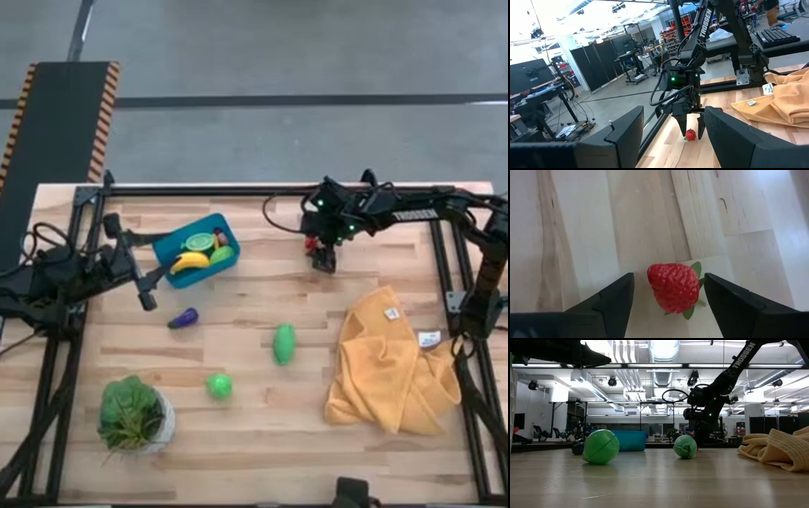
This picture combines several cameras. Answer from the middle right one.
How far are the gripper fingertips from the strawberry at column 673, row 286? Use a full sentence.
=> The gap from the gripper tips to the strawberry at column 673, row 286 is around 1.7 centimeters.
